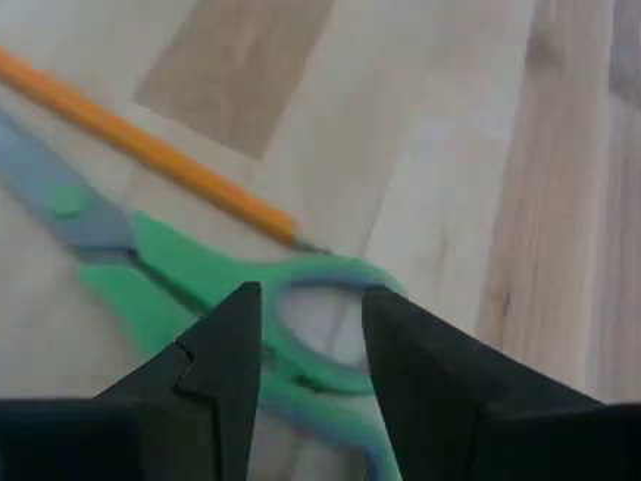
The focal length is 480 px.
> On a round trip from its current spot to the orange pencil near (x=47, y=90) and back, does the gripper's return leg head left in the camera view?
no
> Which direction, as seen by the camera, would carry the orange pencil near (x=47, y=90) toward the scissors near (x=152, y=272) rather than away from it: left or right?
right
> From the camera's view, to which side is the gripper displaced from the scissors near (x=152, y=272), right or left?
right
